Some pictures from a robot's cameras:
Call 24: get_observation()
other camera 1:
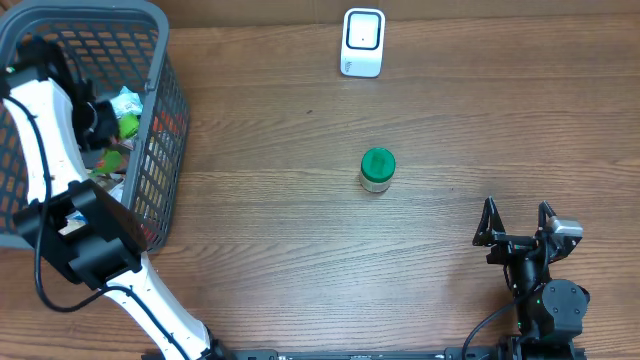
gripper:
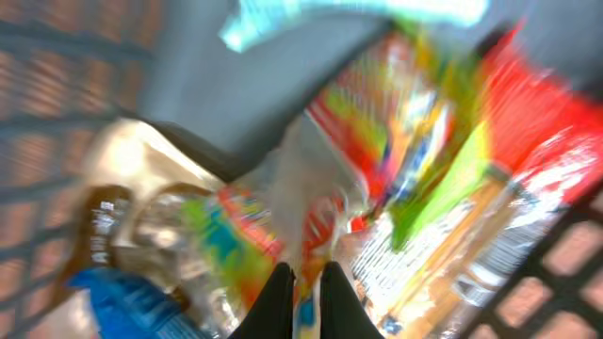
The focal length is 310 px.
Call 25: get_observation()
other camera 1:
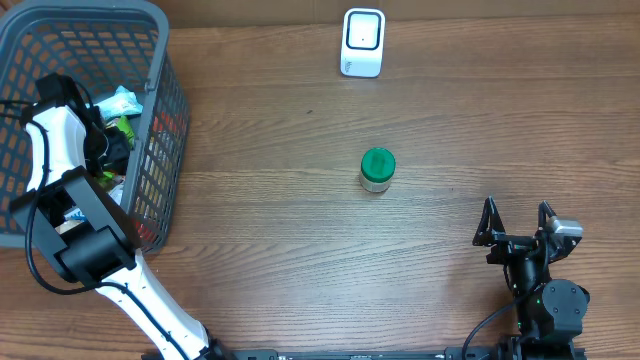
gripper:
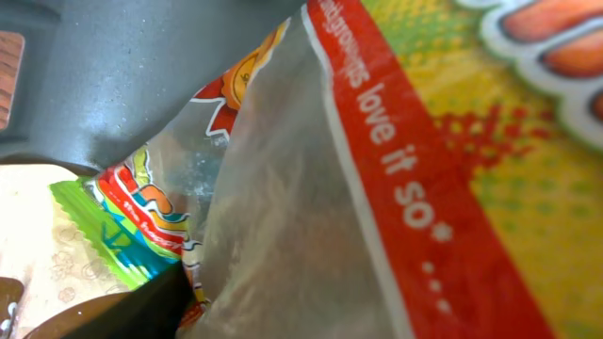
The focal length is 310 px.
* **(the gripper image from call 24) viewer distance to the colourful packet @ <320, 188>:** 14.7cm
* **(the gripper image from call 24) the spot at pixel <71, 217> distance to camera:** 17.2cm
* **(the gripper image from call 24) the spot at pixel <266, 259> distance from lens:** 15.1cm
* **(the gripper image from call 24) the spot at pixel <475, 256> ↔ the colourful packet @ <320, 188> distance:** 8.5cm
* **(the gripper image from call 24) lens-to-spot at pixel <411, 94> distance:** 14.6cm
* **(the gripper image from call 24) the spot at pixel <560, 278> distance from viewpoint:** 14.3cm
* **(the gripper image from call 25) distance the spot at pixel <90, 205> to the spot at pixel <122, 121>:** 2.8cm
